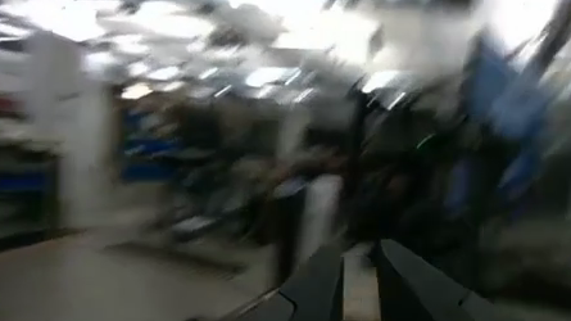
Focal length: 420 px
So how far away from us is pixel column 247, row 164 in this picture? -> approx. 4.63 m
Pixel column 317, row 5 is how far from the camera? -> approx. 3.94 m
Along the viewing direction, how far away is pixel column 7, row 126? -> approx. 4.31 m
